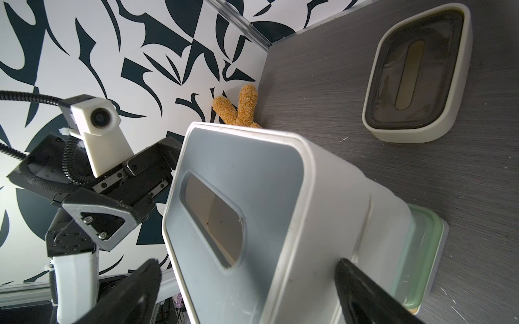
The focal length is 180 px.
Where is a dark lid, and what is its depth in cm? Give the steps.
Location: (415, 76)
Edge pixels: (399, 128), (426, 17)
Size in pixels = √((426 − 399)² + (128 − 17)²) = 114 px
Real size ≈ 18.0 cm
Distance from the camera = focal length × real size ÷ size in pixels = 180 × 18.0 ÷ 114 = 28.4 cm
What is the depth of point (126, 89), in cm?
57.6
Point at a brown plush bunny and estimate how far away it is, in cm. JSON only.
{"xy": [248, 104], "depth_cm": 66.5}
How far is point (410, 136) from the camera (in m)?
0.301
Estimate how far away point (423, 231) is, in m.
0.233
